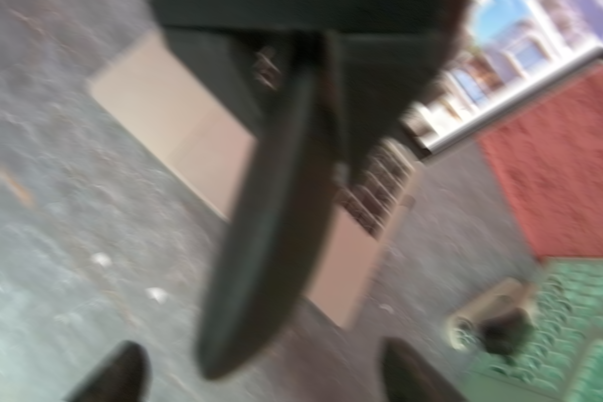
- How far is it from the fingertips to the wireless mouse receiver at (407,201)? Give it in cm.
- ~32.1 cm
